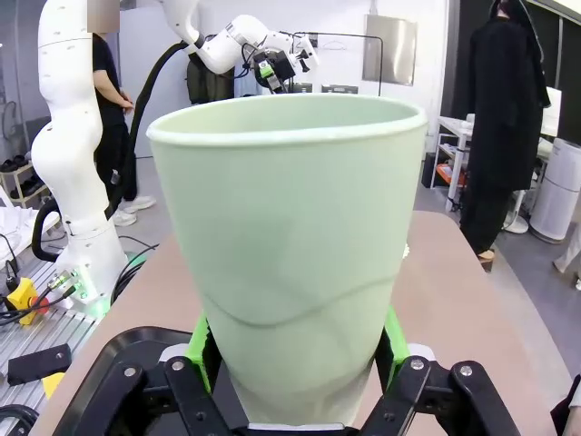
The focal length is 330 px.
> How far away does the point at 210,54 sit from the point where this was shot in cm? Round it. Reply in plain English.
Seen from the camera, the point at 210,54 lies at a depth of 72 cm.
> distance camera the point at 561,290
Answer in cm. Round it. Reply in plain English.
In camera coordinates, the point at 561,290 has a depth of 173 cm.
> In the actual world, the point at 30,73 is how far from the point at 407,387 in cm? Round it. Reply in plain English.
Measured in 3D, the distance from the point at 30,73 to the point at 407,387 is 353 cm.
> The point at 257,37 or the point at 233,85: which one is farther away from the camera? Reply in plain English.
Of the pair the point at 257,37 and the point at 233,85, the one farther out is the point at 233,85.
